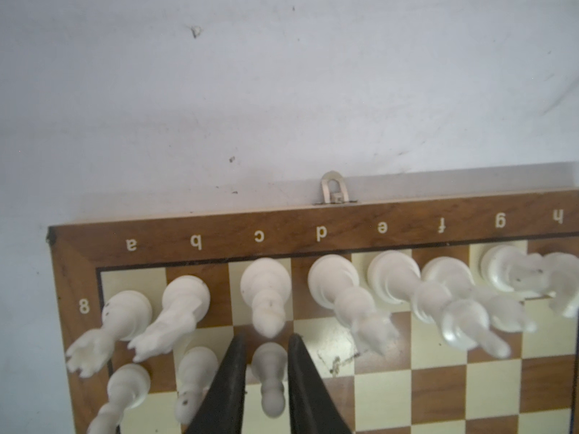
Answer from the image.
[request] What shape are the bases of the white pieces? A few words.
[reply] round, like discs
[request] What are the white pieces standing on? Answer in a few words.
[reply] a wooden chessboard
[request] How far does the camera sit from the small white plastic pawn at [269, 370]?
[reply] Maybe 97 millimeters.
[request] Quick one: depth of the spot at pixel [9, 151]?
[reply] I'd say 94 millimeters.
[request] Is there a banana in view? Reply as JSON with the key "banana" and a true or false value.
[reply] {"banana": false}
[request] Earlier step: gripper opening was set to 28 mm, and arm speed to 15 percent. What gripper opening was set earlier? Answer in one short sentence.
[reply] The gripper opening was set to 28 mm.
